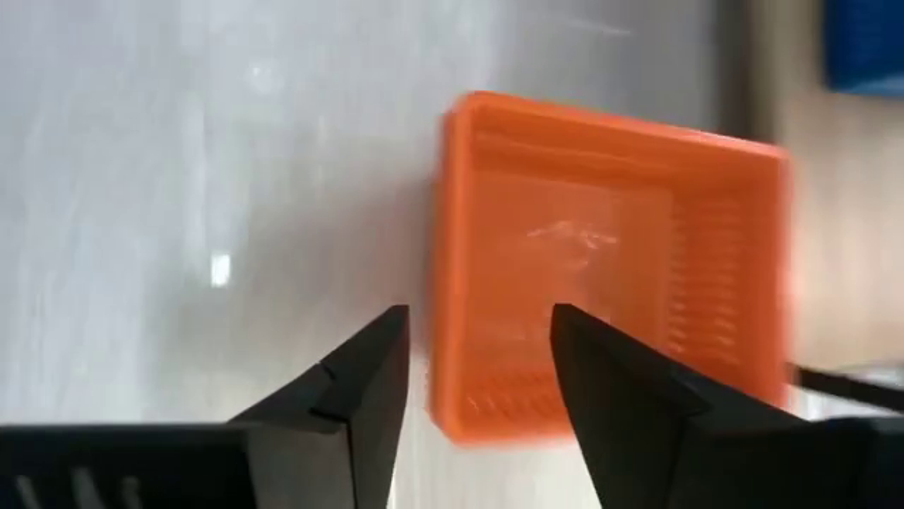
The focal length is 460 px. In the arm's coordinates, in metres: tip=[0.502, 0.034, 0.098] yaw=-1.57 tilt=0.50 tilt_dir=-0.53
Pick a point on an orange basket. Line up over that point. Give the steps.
Orange basket: pixel (613, 212)
Spot straight below the gripper: (415, 312)
Error right in the image ≈ 0.096 m
Error up in the image ≈ 0.047 m
Image right, in the arm's axes = (cos(yaw), sin(yaw)) = (cos(-1.57), sin(-1.57)) = (0.001, -1.000)
Image up, in the arm's axes = (-sin(yaw), cos(yaw)) = (1.000, 0.001)
Move = error right × image right + error up × image up = 0.096 × (0.001, -1.000) + 0.047 × (1.000, 0.001) = (0.047, -0.096) m
Target = tip + move = (0.502, 0.034) + (0.047, -0.096) = (0.549, -0.062) m
Length of the move = √(0.047² + (-0.096)²) = 0.107 m
Lined up already (within 0.02 m)? 0.107 ≥ 0.02, so no
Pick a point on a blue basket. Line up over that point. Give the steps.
Blue basket: pixel (865, 21)
Spot straight below the gripper: (415, 312)
Error right in the image ≈ 0.199 m
Error up in the image ≈ 0.133 m
Image right, in the arm's axes = (cos(yaw), sin(yaw)) = (cos(-1.57), sin(-1.57)) = (0.001, -1.000)
Image up, in the arm's axes = (-sin(yaw), cos(yaw)) = (1.000, 0.001)
Move = error right × image right + error up × image up = 0.199 × (0.001, -1.000) + 0.133 × (1.000, 0.001) = (0.133, -0.199) m
Target = tip + move = (0.502, 0.034) + (0.133, -0.199) = (0.635, -0.165) m
Length of the move = √(0.133² + (-0.199)²) = 0.239 m
Lined up already (within 0.02 m)? 0.239 ≥ 0.02, so no
